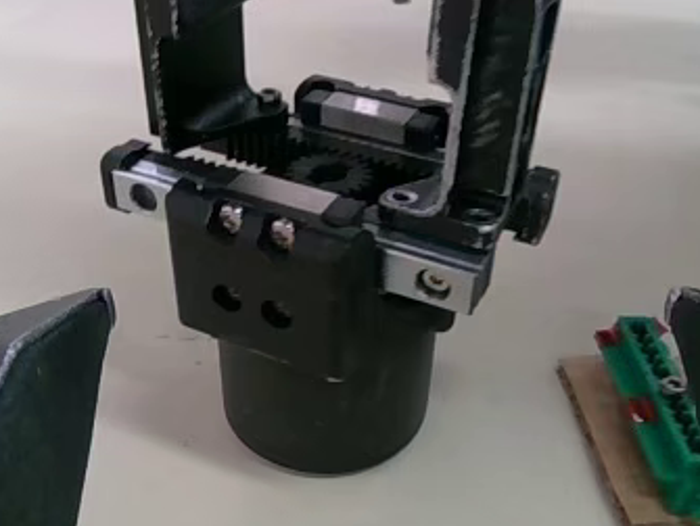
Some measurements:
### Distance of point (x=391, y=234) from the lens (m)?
0.139 m.

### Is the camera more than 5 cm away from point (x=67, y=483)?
Yes.

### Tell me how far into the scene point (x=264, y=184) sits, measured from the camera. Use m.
0.144 m.

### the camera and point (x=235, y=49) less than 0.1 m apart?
No.

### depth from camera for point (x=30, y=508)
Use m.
0.074 m.

